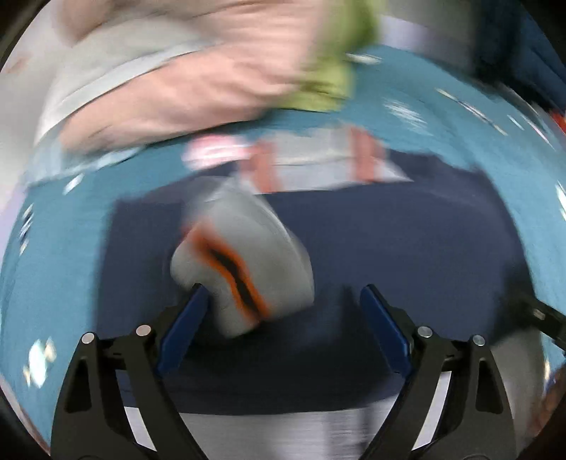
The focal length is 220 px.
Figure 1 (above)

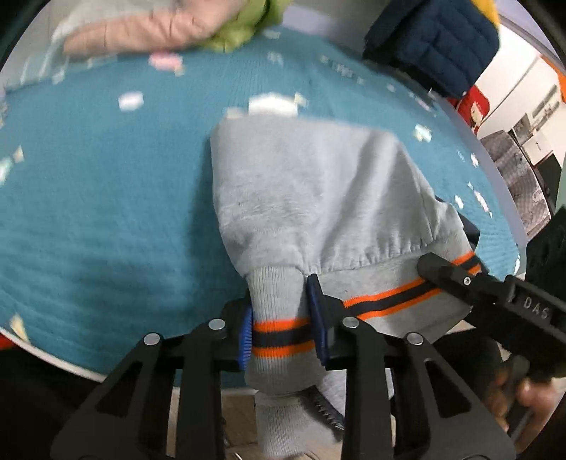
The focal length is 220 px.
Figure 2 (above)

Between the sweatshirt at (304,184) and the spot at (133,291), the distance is 17.2 cm.
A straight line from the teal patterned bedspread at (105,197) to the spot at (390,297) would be 27.8 cm long.
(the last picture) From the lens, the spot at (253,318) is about 10.1 cm away.
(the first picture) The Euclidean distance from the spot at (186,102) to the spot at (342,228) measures 20.1 cm.
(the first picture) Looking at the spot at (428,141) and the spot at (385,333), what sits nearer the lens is the spot at (385,333).
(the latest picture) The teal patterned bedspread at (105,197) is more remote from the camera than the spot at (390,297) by 3.0 cm.
